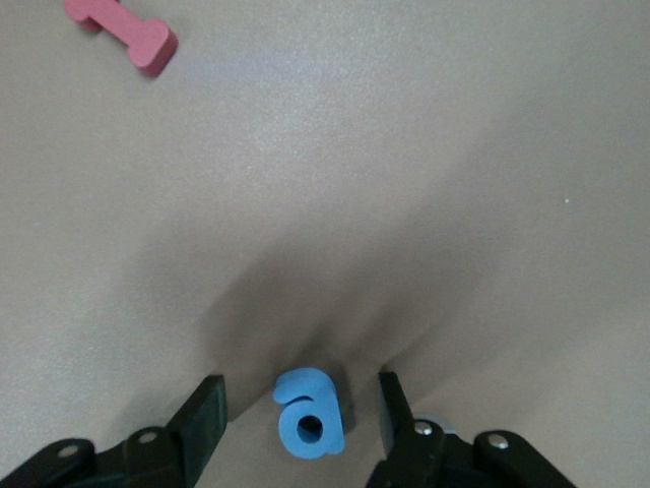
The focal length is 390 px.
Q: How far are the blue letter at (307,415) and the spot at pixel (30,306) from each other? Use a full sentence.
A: The Euclidean distance from the blue letter at (307,415) to the spot at pixel (30,306) measures 0.110 m.
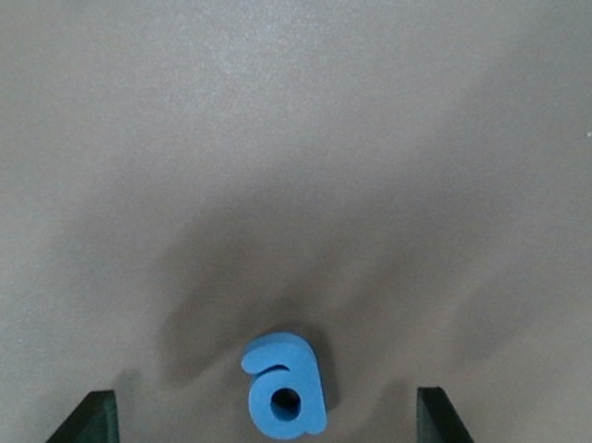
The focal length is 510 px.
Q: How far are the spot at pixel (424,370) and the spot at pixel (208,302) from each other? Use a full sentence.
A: The Euclidean distance from the spot at pixel (424,370) to the spot at pixel (208,302) measures 0.075 m.
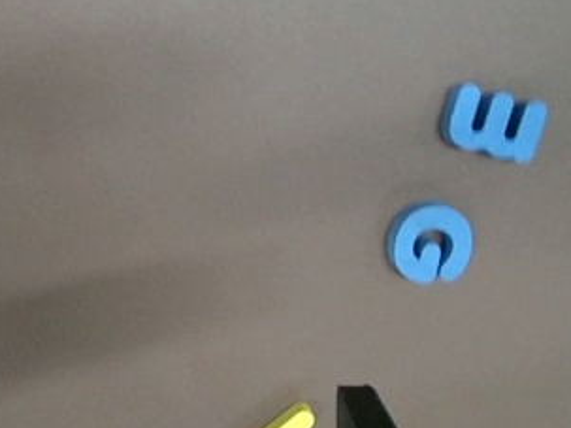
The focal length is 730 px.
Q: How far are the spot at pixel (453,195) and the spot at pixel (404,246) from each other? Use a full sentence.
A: The Euclidean distance from the spot at pixel (453,195) to the spot at pixel (404,246) measures 0.029 m.
